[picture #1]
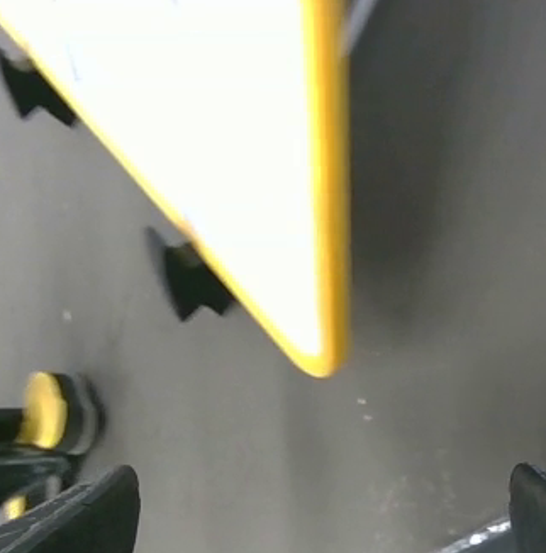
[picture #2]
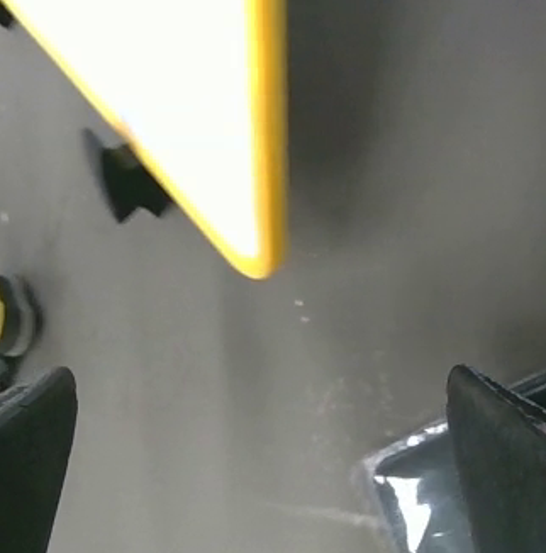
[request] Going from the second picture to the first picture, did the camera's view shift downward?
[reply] no
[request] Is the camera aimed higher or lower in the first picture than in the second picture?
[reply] higher
